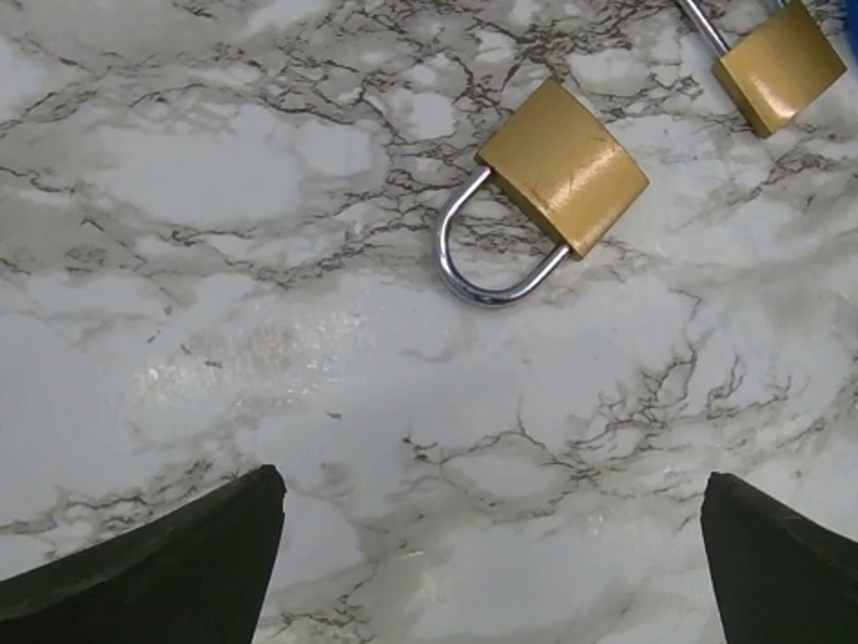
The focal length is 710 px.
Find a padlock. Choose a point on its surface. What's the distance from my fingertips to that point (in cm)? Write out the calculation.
Where the fingertips would meet: pixel (491, 490), depth ≈ 14.9 cm
Padlock: pixel (559, 164), depth ≈ 31.4 cm
Forward = object depth − fingertip depth = 31.4 − 14.9 = 16.5 cm
Right of the fingertips ≈ 2.3 cm
Down from the fingertips ≈ -12.3 cm
Total distance = √(forward² + right² + down²) = √(16.5² + 2.3² + (-12.3)²) = 20.7 cm
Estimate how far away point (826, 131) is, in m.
0.369
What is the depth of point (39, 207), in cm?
28.0
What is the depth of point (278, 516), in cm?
14.6
